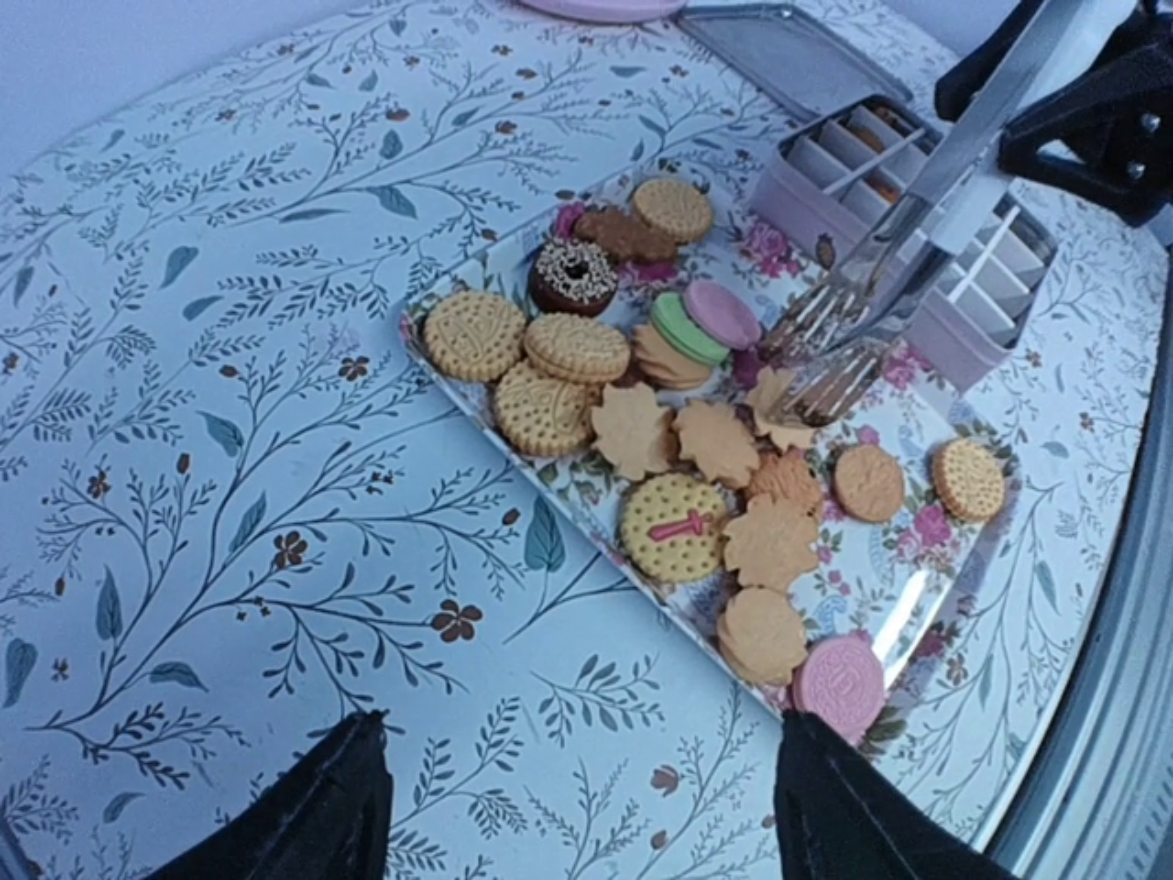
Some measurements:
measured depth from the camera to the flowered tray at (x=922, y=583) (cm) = 27.0
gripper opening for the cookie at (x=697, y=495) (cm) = 4.4
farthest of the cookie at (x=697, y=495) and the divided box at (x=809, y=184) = divided box
